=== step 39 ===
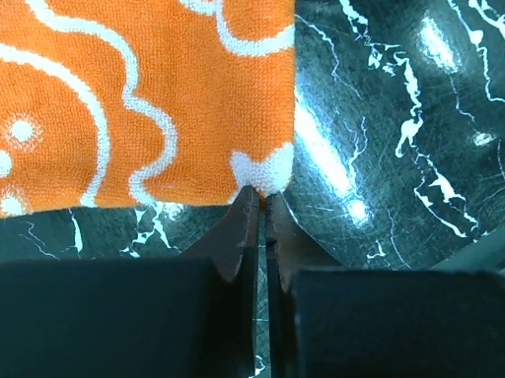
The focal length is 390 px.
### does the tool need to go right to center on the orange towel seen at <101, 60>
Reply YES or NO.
NO

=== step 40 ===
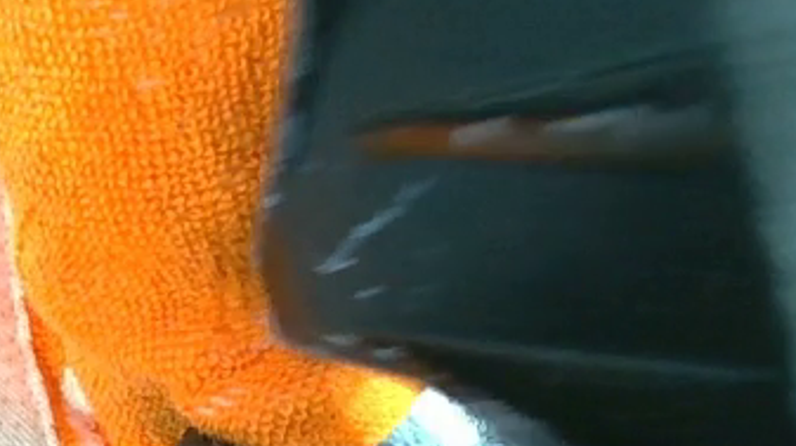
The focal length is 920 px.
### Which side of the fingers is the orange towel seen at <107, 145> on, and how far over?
2.1 centimetres to the left

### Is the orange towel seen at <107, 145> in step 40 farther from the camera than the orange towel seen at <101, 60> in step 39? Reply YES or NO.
NO

